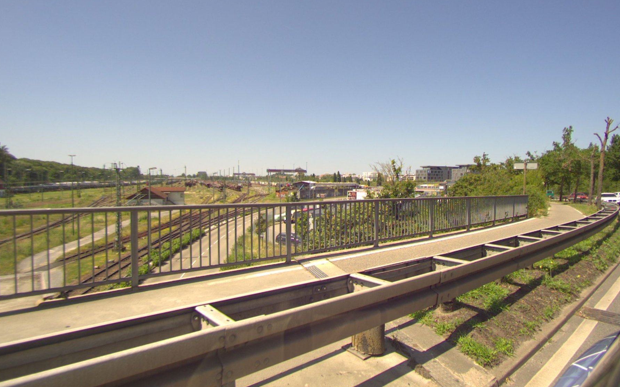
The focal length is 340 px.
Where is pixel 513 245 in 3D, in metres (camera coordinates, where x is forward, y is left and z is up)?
(4.50, -2.65, -0.65)

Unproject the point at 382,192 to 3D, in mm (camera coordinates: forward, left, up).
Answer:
(18456, -3917, 61)

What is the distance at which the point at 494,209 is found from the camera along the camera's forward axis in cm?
1207

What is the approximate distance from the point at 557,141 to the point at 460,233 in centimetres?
4936

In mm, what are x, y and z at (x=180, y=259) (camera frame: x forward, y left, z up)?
(40285, 15184, -7415)

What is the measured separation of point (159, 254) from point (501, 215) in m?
36.1

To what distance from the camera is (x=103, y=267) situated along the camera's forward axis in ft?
123

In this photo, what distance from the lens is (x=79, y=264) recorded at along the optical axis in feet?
125

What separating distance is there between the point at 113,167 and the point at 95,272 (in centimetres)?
1463

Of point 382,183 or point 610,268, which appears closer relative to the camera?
point 610,268

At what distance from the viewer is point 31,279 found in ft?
107

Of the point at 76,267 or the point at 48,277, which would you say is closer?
the point at 48,277

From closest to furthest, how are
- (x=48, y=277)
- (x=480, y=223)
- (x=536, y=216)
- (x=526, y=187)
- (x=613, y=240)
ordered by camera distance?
1. (x=613, y=240)
2. (x=480, y=223)
3. (x=536, y=216)
4. (x=526, y=187)
5. (x=48, y=277)

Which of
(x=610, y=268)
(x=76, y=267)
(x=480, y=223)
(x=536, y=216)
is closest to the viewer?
(x=610, y=268)

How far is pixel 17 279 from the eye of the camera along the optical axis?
32.3 metres

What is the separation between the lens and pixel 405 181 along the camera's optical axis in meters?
17.8

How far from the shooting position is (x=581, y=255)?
6.46 metres

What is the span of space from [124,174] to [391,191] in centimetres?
4030

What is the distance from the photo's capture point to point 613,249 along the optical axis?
7470 millimetres

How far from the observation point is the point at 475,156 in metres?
48.6

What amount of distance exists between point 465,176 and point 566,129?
50.9 ft

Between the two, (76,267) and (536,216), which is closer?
(536,216)

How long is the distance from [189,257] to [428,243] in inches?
1500
